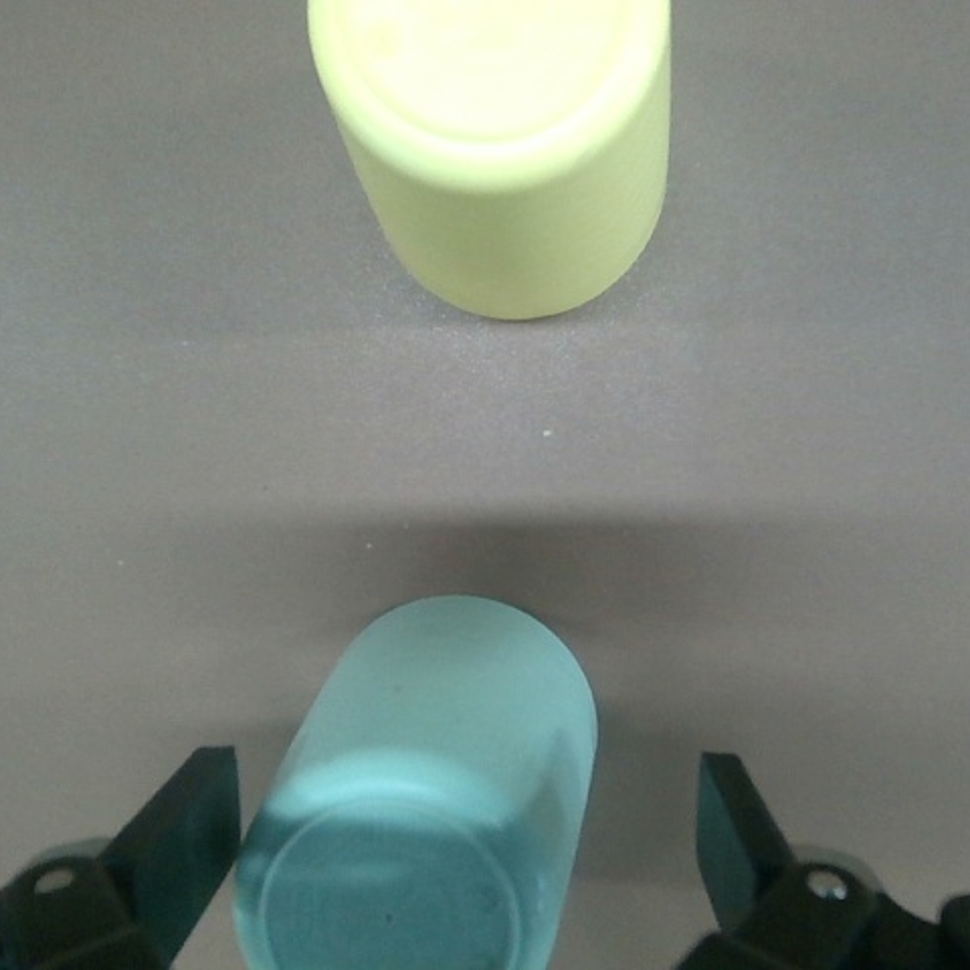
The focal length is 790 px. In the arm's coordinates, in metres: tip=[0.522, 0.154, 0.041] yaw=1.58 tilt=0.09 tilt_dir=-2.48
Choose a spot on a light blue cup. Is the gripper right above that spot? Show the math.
Light blue cup: at (413, 837)
Spot straight below the gripper: (477, 772)
Gap right in the image ≈ -0.006 m
Gap up in the image ≈ 0.007 m, after correcting for the viewing angle (in raw pixels, the point is below the landing spot)
Image right, in the arm's axes = (cos(yaw), sin(yaw)) = (cos(1.58), sin(1.58)) = (-0.009, 1.000)
Image up, in the arm's axes = (-sin(yaw), cos(yaw)) = (-1.000, -0.009)
Move = gap right · image right + gap up · image up = -0.006 · (-0.009, 1.000) + 0.007 · (-1.000, -0.009) = (-0.007, -0.006) m
Goal = tip + move = (0.522, 0.154) + (-0.007, -0.006) = (0.515, 0.148) m
Length of the move = √((-0.007)² + (-0.006)²) = 0.009 m
Lined up (within 0.02 m)? 0.009 < 0.02, so yes
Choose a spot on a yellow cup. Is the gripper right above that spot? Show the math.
Yellow cup: at (504, 122)
Spot straight below the gripper: (477, 772)
Gap right in the image ≈ 0.010 m
Gap up in the image ≈ 0.118 m
Image right, in the arm's axes = (cos(yaw), sin(yaw)) = (cos(1.58), sin(1.58)) = (-0.009, 1.000)
Image up, in the arm's axes = (-sin(yaw), cos(yaw)) = (-1.000, -0.009)
Move = gap right · image right + gap up · image up = 0.010 · (-0.009, 1.000) + 0.118 · (-1.000, -0.009) = (-0.118, 0.009) m
Goal = tip + move = (0.522, 0.154) + (-0.118, 0.009) = (0.404, 0.163) m
Length of the move = √((-0.118)² + 0.009²) = 0.118 m
Lined up (within 0.02 m)? 0.118 ≥ 0.02, so no
